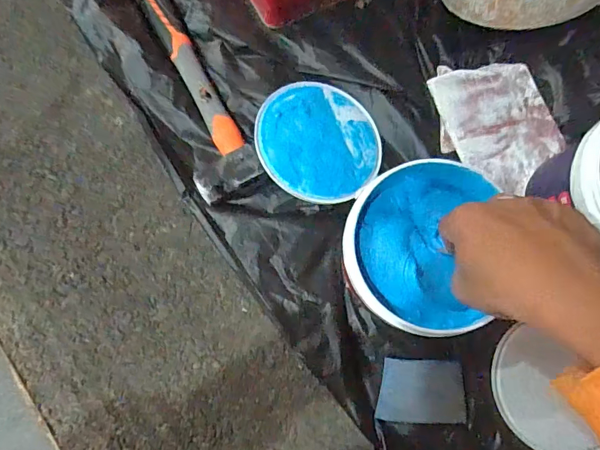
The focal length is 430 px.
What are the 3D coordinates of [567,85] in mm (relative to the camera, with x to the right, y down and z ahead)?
(319, -166, 507)

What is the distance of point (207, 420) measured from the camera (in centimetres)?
43.5

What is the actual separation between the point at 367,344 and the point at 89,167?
36.4 cm

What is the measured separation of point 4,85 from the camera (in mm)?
497

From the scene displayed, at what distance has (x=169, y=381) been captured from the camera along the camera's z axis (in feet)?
1.446

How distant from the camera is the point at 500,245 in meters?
0.252

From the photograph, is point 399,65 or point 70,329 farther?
point 399,65

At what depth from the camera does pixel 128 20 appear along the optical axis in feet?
1.554

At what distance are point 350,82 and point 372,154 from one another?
0.307 feet

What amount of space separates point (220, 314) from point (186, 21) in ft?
1.114

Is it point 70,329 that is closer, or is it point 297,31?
point 70,329

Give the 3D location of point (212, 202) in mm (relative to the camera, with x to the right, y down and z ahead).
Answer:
(-93, -24, 451)

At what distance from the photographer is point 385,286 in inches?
14.08

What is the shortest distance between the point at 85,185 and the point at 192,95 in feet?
0.514

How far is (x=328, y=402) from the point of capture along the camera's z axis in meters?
0.440

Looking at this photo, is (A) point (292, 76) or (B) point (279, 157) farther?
(A) point (292, 76)

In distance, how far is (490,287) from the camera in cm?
25.5

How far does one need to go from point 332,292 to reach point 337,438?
0.484ft

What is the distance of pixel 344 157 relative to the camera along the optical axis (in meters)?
0.465

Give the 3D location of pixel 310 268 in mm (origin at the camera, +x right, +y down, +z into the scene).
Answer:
(12, 47, 453)

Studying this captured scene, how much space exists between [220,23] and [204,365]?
0.393 m
